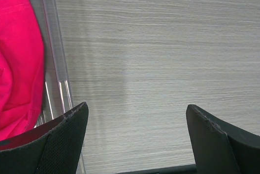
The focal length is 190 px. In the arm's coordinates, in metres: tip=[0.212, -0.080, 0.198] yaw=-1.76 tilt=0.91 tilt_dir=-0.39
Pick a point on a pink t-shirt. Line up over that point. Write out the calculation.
Pink t-shirt: at (10, 62)
Spot straight below the gripper: (113, 95)
Gap right in the image ~ -0.151 m
Gap up in the image ~ 0.049 m
Image right, in the arm's axes = (cos(yaw), sin(yaw)) = (cos(-1.76), sin(-1.76)) = (-0.188, -0.982)
Image up, in the arm's axes = (-sin(yaw), cos(yaw)) = (0.982, -0.188)
Move = gap right * image right + gap up * image up = -0.151 * (-0.188, -0.982) + 0.049 * (0.982, -0.188) = (0.077, 0.139) m
Target = tip + move = (0.212, -0.080) + (0.077, 0.139) = (0.289, 0.059) m
Length of the move = sqrt(0.077**2 + 0.139**2) = 0.159 m
Lined up before the move (within 0.02 m)? 0.159 >= 0.02, so no
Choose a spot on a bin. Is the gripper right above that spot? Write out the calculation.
Bin: at (54, 62)
Spot straight below the gripper: (113, 95)
Gap right in the image ~ -0.094 m
Gap up in the image ~ 0.052 m
Image right, in the arm's axes = (cos(yaw), sin(yaw)) = (cos(-1.76), sin(-1.76)) = (-0.188, -0.982)
Image up, in the arm's axes = (-sin(yaw), cos(yaw)) = (0.982, -0.188)
Move = gap right * image right + gap up * image up = -0.094 * (-0.188, -0.982) + 0.052 * (0.982, -0.188) = (0.069, 0.083) m
Target = tip + move = (0.212, -0.080) + (0.069, 0.083) = (0.281, 0.003) m
Length of the move = sqrt(0.069**2 + 0.083**2) = 0.108 m
Lined up (within 0.02 m)? 0.108 >= 0.02, so no
